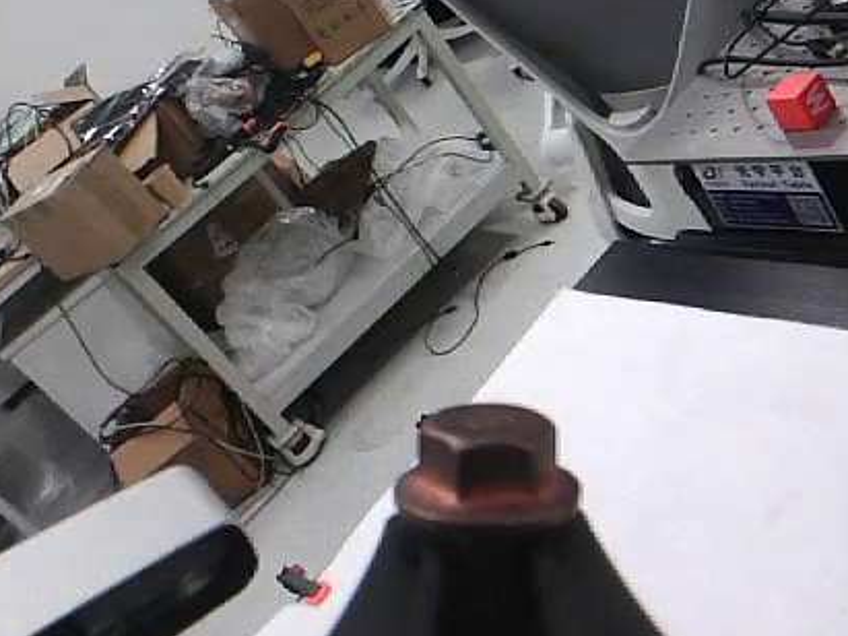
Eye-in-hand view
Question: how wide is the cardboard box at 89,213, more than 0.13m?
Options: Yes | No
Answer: Yes

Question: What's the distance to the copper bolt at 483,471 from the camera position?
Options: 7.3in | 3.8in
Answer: 3.8in

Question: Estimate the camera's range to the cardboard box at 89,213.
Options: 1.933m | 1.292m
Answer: 1.933m

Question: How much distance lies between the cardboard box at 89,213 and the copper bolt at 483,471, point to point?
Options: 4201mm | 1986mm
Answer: 1986mm

